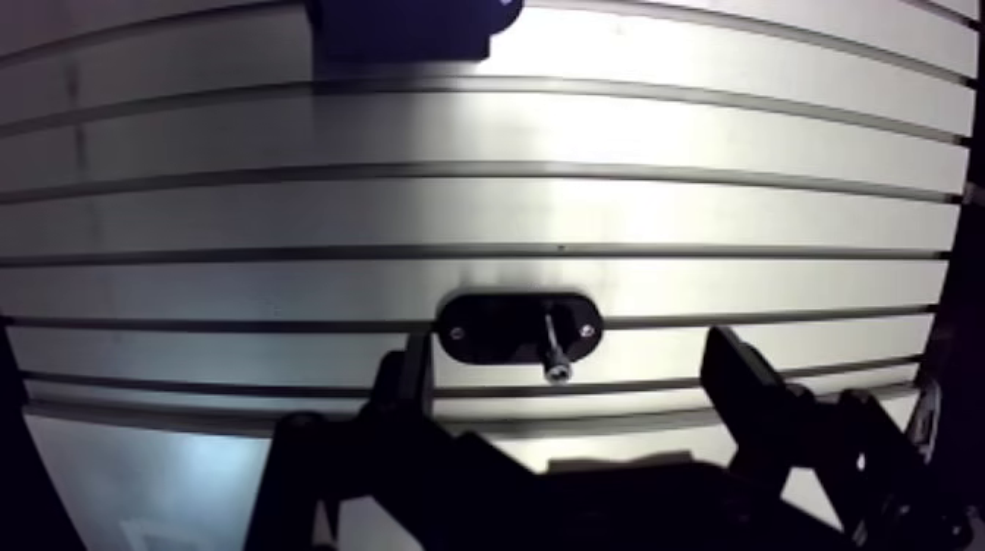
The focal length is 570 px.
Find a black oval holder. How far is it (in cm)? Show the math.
Location: (491, 326)
Edge pixels: (434, 332), (601, 337)
Size in pixels = √((601 − 434)² + (337 − 332)²) = 167 px
Real size ≈ 10.6 cm
Distance from the camera = focal length × real size ÷ size in pixels = 570 × 10.6 ÷ 167 = 36.2 cm
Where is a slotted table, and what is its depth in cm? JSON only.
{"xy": [761, 191], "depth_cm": 33.1}
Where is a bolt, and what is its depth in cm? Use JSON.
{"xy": [553, 350], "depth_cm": 32.0}
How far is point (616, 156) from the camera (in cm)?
32.0
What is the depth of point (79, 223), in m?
0.318
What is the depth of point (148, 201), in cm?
31.6
